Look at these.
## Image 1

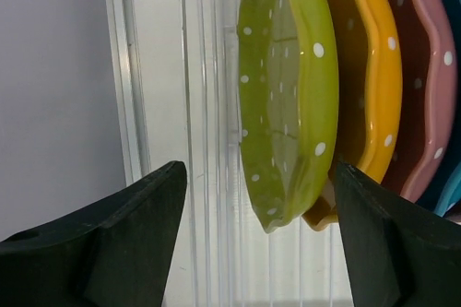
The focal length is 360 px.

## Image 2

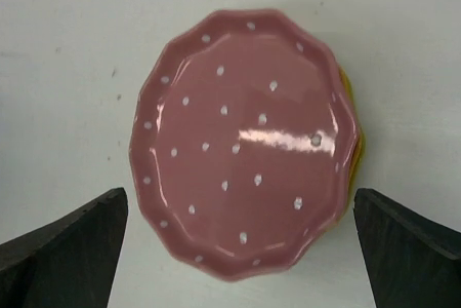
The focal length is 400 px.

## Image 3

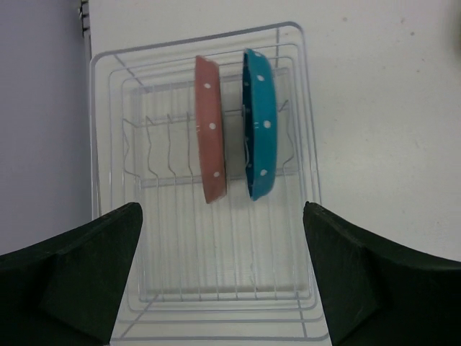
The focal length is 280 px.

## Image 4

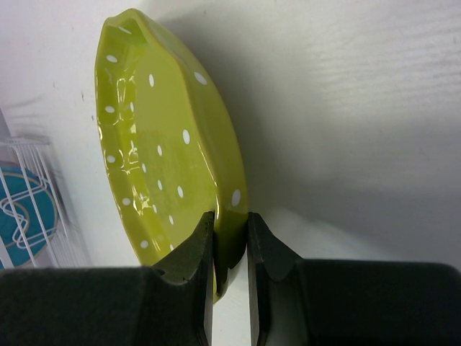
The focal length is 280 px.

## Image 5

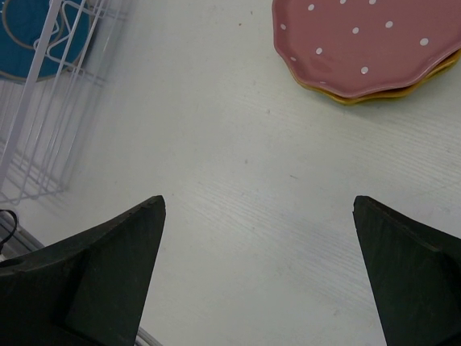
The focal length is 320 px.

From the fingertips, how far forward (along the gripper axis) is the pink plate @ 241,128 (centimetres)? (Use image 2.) 11 centimeters.
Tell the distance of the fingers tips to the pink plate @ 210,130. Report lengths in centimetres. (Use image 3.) 15 centimeters.
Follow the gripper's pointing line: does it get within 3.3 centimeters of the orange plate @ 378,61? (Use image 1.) No.
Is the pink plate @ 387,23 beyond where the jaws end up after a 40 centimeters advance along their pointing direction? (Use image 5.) No.
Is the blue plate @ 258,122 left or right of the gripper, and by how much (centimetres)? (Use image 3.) Right: 3 centimeters.
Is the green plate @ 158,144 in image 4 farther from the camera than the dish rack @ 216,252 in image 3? No.
